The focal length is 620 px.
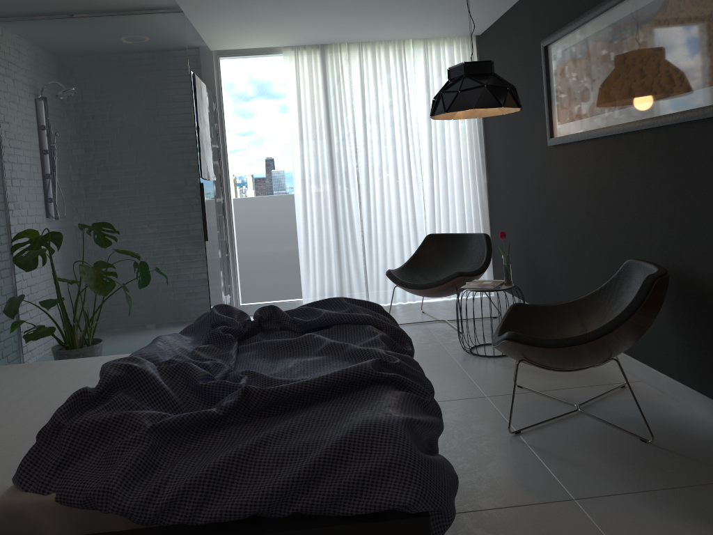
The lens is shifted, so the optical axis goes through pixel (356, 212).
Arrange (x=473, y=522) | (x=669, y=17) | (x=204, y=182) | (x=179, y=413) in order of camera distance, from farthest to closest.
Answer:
(x=204, y=182) > (x=669, y=17) > (x=473, y=522) > (x=179, y=413)

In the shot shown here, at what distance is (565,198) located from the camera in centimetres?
412

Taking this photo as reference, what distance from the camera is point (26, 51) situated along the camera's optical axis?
4456 millimetres

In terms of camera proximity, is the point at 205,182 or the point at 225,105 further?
the point at 225,105

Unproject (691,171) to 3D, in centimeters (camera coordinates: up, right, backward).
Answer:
(18, 150, -275)

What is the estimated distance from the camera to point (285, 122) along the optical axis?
231 inches

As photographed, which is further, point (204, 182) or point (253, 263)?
point (253, 263)

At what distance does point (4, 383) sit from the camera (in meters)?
2.61

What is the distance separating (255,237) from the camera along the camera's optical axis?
5.88 metres

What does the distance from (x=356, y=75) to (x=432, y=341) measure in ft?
8.71

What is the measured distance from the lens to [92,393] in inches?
68.1

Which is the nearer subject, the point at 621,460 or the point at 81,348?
the point at 621,460

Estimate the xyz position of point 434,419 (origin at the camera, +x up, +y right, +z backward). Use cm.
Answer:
(-63, 24, -189)

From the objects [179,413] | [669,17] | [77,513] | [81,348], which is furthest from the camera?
[81,348]

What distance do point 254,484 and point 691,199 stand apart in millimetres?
2265

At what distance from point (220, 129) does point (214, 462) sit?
450 cm

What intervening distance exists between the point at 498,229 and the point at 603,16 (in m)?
2.58

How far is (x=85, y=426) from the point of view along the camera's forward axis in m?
1.65

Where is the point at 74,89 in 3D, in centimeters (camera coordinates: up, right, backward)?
(90, -206, -449)

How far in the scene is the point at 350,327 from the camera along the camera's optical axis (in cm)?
253

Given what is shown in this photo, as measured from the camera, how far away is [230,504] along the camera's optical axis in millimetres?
1523

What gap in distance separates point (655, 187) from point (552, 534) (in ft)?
5.89

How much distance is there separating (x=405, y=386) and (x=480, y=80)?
2.37m
